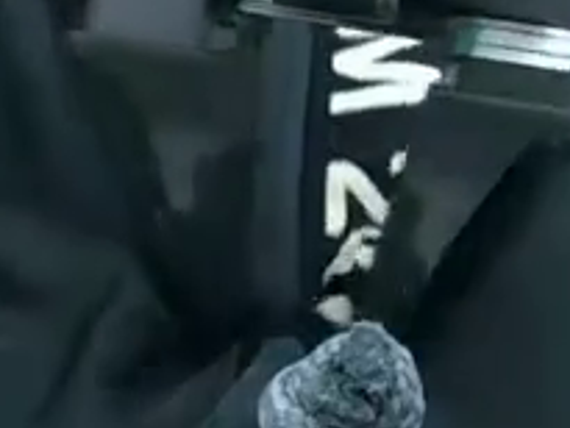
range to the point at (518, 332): 23 centimetres.
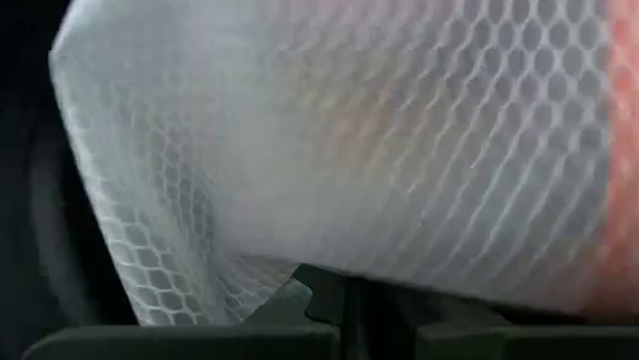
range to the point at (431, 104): 7 centimetres.
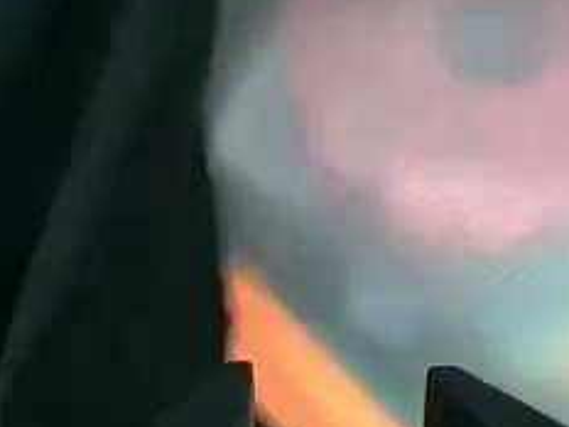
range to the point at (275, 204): 26 centimetres.
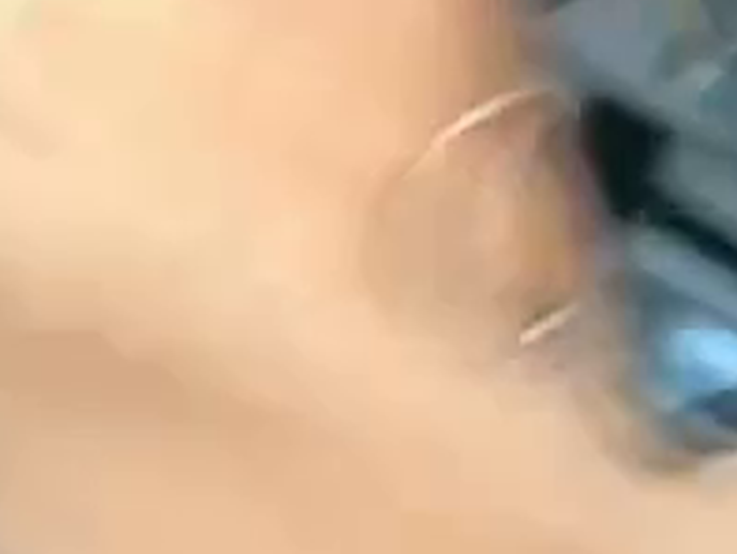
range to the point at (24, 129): 32 centimetres.
